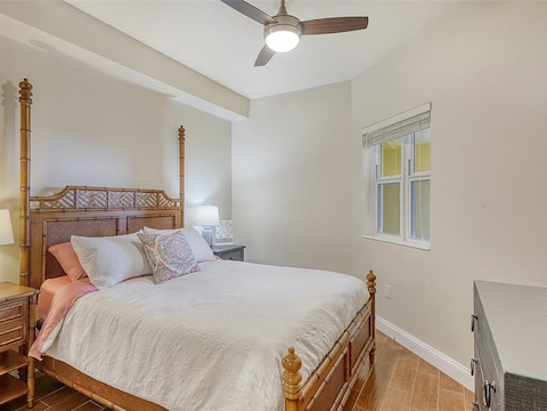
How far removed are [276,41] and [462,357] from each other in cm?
265

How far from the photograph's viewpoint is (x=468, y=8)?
2389mm

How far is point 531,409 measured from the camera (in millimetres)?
803

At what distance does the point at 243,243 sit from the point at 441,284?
107 inches

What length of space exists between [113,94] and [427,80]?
9.52ft

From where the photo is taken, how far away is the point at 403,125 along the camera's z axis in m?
3.08

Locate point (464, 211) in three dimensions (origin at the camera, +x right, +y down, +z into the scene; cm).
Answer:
(142, 5, 245)

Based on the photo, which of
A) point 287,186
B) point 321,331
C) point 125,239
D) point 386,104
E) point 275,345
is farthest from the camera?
point 287,186

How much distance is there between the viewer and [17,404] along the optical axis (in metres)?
2.07

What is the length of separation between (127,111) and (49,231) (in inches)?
55.9

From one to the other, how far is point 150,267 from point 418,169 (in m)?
2.57

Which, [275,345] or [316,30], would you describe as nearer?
[275,345]

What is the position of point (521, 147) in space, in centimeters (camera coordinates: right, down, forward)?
(157, -36, 208)

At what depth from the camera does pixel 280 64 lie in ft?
11.2

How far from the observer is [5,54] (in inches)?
90.5

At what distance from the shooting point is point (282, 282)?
237 cm

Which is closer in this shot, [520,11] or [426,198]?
[520,11]

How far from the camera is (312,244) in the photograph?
4122mm

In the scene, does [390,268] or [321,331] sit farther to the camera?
[390,268]

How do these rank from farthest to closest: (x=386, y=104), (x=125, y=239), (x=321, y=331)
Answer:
(x=386, y=104) → (x=125, y=239) → (x=321, y=331)

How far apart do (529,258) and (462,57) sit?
150 cm

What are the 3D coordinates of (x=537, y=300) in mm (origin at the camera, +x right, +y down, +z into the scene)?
(1103, 399, 1382)

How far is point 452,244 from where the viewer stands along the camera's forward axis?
8.36 feet
